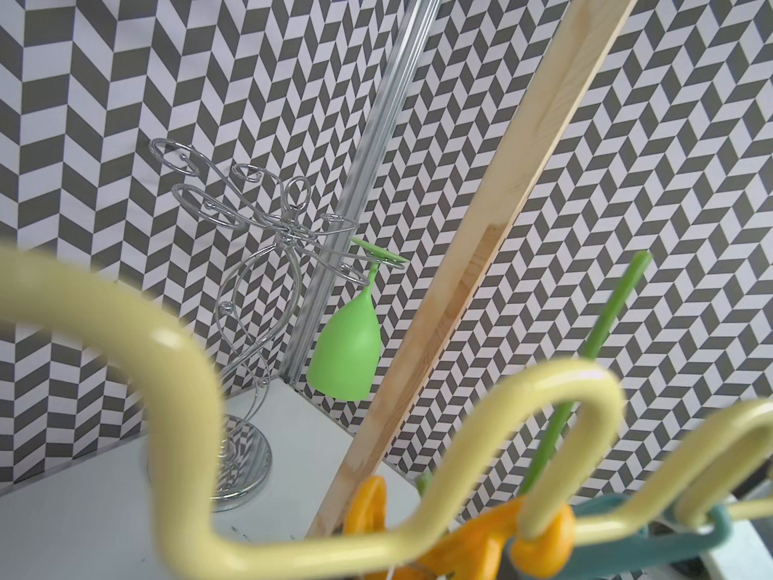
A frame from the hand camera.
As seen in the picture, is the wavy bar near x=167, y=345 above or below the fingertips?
above

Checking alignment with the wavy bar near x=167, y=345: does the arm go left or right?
left

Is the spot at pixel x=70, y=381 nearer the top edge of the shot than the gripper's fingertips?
yes

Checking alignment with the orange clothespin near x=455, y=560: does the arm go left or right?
right

